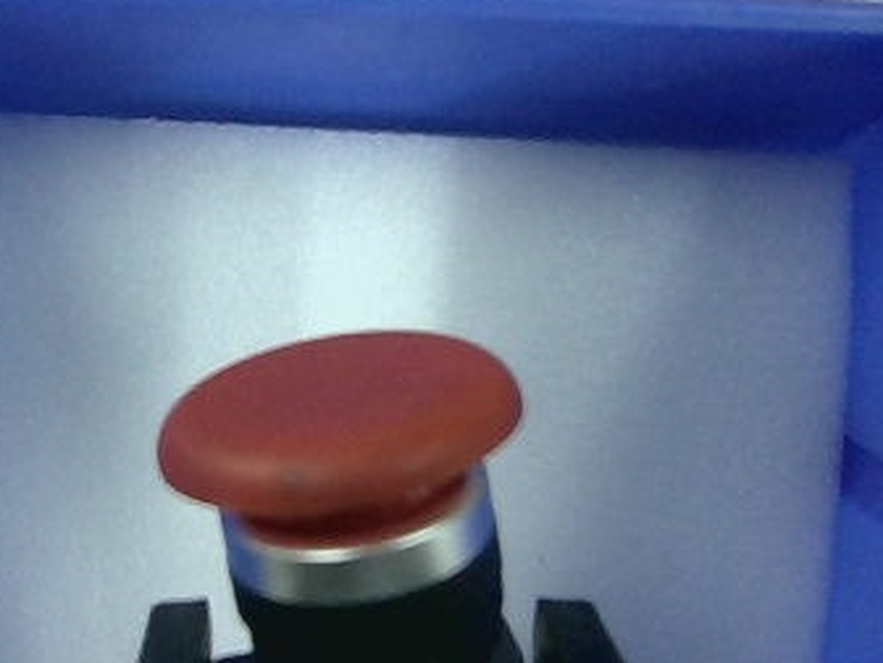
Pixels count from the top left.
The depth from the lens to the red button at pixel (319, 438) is 13.0cm.
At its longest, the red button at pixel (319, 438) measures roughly 4.1cm.
